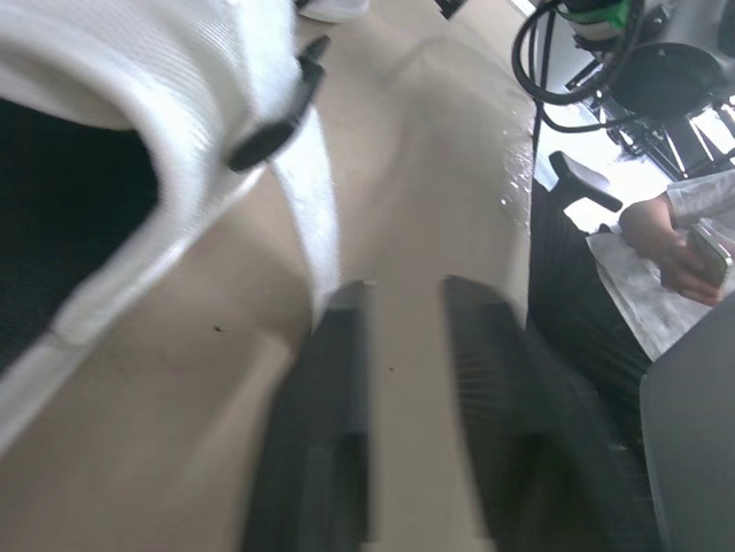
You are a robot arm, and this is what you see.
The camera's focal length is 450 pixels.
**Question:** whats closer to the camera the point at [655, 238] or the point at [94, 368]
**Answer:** the point at [94, 368]

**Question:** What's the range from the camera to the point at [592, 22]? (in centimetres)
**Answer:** 27.2 cm

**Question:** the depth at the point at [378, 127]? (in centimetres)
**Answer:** 22.8 cm

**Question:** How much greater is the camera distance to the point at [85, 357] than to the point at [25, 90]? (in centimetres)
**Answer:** 2.7 cm

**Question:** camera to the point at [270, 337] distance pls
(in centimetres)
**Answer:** 12.4 cm

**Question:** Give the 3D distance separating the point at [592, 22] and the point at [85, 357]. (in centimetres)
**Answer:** 31.2 cm

